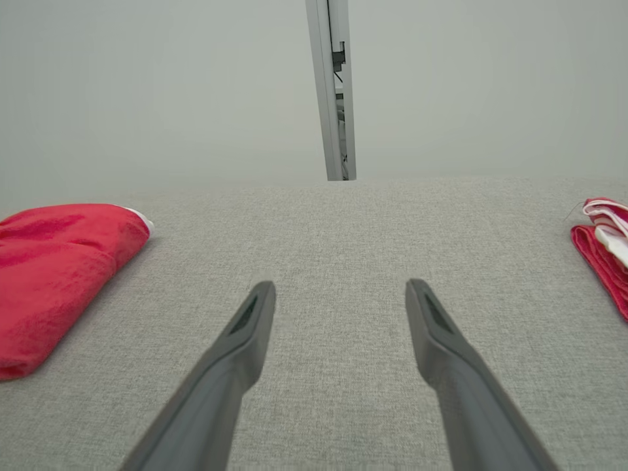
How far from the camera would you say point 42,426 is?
17.5 cm

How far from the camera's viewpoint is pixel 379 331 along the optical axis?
0.641ft

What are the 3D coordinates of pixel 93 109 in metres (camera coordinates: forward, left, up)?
(0.718, 0.461, 0.263)

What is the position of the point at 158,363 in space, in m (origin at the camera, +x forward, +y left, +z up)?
(0.197, 0.095, -0.078)

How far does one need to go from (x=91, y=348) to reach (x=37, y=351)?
0.096ft

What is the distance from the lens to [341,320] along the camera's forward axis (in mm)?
206

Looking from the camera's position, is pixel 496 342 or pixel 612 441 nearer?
pixel 612 441

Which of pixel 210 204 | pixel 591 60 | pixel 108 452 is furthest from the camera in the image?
pixel 591 60

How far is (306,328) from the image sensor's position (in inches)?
8.04

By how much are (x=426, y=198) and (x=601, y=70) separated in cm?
49.4

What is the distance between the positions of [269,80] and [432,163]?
367 mm

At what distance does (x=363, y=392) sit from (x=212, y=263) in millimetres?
170

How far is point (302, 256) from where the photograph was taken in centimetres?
27.1

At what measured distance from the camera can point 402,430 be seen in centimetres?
14.7

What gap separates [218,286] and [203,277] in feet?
0.062

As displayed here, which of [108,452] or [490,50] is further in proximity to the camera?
[490,50]

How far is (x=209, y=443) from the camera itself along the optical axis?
0.059 meters

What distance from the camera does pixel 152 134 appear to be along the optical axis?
0.730 metres

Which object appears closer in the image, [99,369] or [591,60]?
[99,369]

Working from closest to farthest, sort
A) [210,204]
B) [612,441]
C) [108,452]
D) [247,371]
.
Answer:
[247,371] → [612,441] → [108,452] → [210,204]

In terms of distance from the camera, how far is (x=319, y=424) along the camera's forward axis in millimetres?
155

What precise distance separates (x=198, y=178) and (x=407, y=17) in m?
0.529

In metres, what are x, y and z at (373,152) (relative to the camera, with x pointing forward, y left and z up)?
(0.698, -0.126, 0.178)
